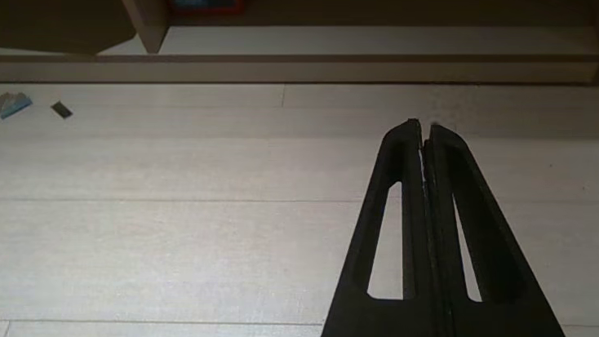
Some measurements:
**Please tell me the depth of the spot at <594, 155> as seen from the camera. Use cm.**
82.4 cm

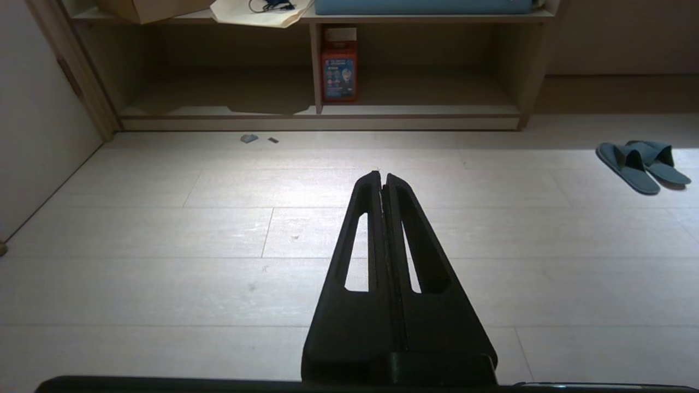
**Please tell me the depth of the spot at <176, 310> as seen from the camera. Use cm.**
83.4 cm

